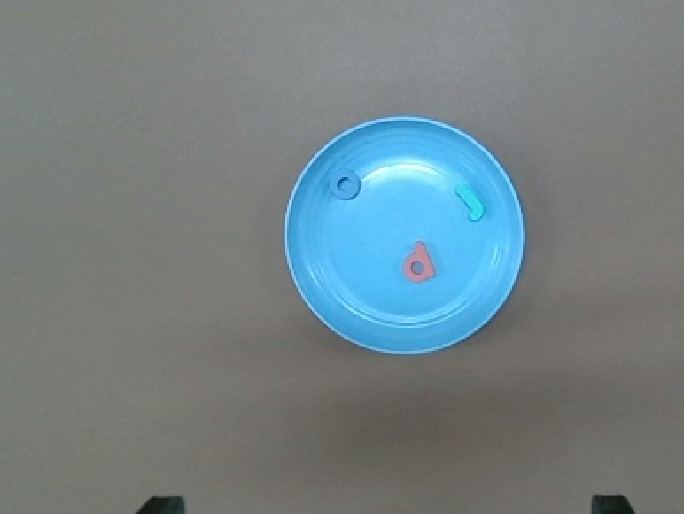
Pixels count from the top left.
1. Find the depth of pixel (247, 46). Reply in plain English.
Its depth is about 0.585 m.
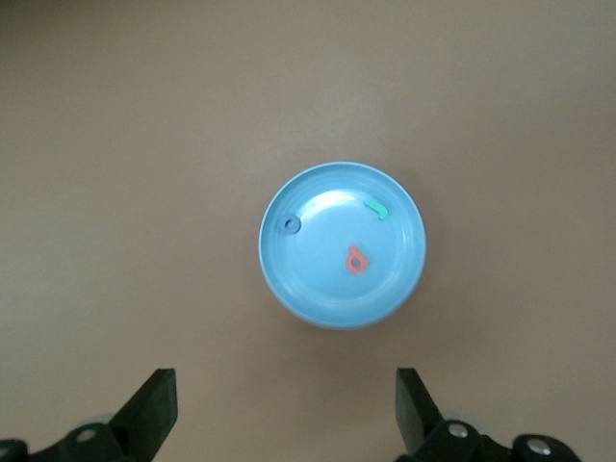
2. Find the depth of pixel (423, 209). Reply in plain English.
Its depth is about 0.462 m.
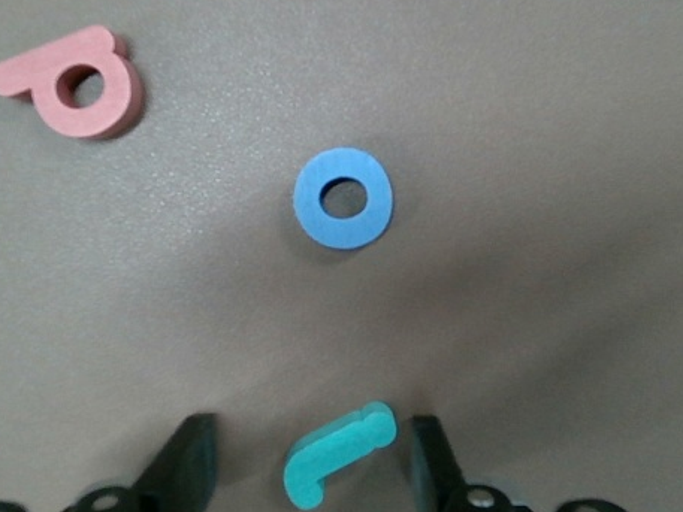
3. Find the depth of pixel (401, 261). Reply in plain English.
Its depth is about 0.150 m.
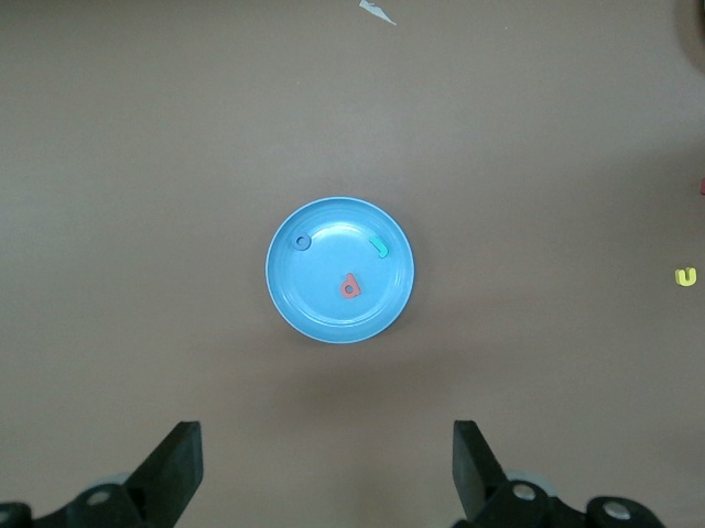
4. Find the depth of pixel (247, 17). Reply in plain English.
Its depth is about 0.557 m.
